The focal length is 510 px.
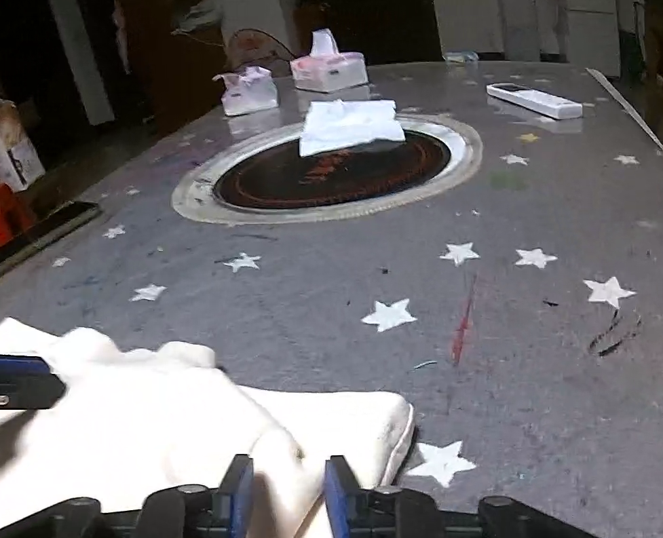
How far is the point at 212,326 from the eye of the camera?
27.8 cm

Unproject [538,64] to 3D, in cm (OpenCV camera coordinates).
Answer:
(39.4, -39.8, 85.0)

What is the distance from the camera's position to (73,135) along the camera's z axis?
171.85 inches

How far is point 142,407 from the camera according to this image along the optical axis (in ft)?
0.637

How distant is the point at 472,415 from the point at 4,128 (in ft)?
7.583

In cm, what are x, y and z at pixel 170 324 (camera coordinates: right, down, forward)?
(-9.5, 3.2, 28.7)

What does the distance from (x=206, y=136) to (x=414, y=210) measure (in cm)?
44.2

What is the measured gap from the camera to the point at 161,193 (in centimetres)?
51.2

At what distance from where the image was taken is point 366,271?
0.999 feet

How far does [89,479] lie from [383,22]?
4.835 metres

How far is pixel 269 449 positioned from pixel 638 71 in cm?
472.0

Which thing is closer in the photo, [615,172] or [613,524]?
[613,524]

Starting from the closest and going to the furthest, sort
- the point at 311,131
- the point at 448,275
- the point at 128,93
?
the point at 448,275 < the point at 311,131 < the point at 128,93

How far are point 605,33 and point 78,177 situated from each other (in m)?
4.387

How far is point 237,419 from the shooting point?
164 millimetres

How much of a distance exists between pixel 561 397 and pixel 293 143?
18.31 inches

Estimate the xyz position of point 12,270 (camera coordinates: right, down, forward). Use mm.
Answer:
(-312, -9, 428)

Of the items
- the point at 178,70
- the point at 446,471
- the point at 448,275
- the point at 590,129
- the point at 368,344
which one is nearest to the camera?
the point at 446,471

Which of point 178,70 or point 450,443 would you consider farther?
point 178,70

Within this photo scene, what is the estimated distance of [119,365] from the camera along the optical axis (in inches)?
9.06

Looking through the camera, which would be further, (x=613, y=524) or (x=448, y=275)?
(x=448, y=275)

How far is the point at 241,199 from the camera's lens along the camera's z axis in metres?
0.453

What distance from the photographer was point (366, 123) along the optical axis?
0.583 meters
